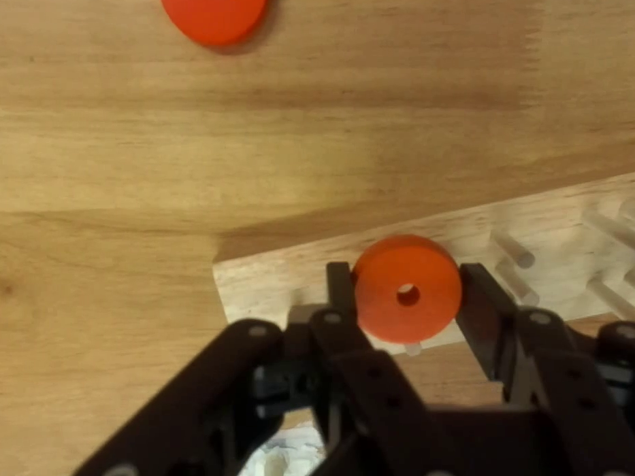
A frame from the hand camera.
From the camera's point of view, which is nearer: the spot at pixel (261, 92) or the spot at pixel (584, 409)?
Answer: The spot at pixel (584, 409).
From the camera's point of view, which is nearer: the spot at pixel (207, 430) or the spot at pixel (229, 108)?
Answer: The spot at pixel (207, 430).
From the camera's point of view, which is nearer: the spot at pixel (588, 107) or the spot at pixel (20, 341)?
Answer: The spot at pixel (588, 107).
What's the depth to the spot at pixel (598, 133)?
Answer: Roughly 7.2 inches.
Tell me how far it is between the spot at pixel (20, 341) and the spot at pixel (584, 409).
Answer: Roughly 8.3 inches.
